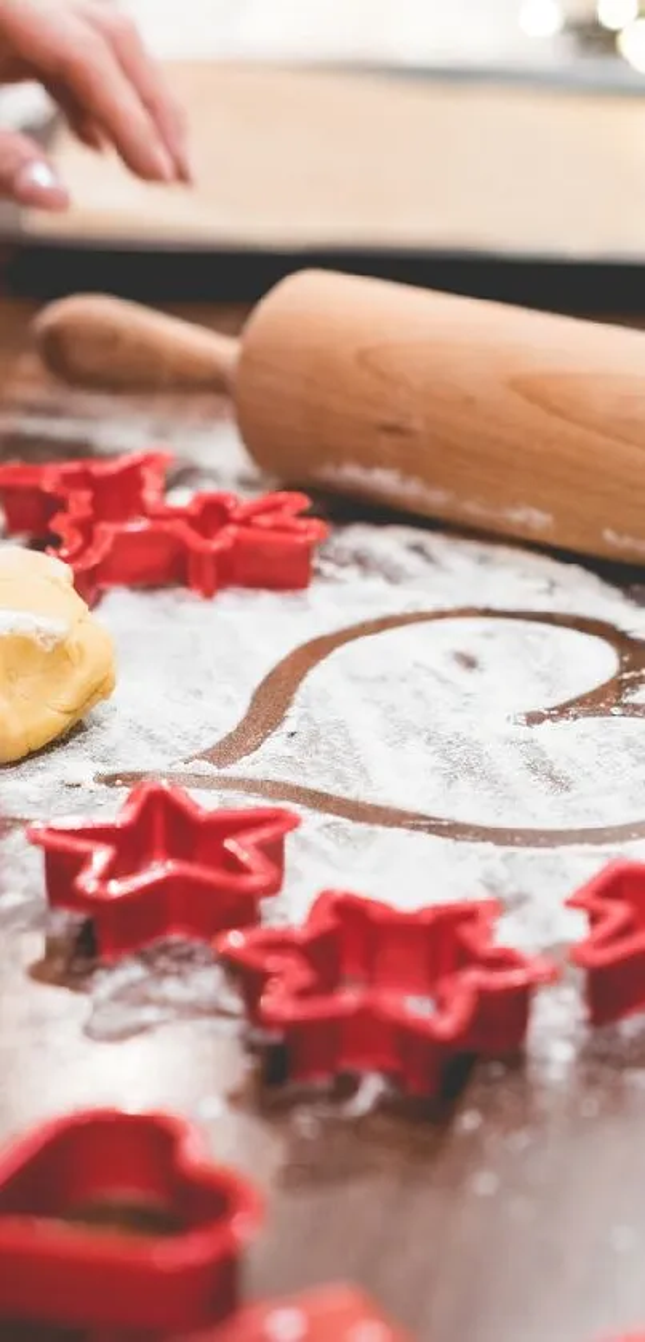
Prompt: Is the breadth of the rolling pin handle smaller than 60 millimetres? Return a boolean.
Response: true

Prompt: Longest side of the red cookie cutter located at <386, 990> — how long? Write numbers in words.
Response: sixty-nine millimetres

Prompt: In the actual world, the rolling pin handle located at <132, 348> is how far from the red cookie cutter located at <386, 990>? Write numbers in words.
Response: three hundred eighty millimetres

Prompt: Which is at a greater distance from the camera, the red cookie cutter located at <386, 990> or the rolling pin handle?
Response: the rolling pin handle

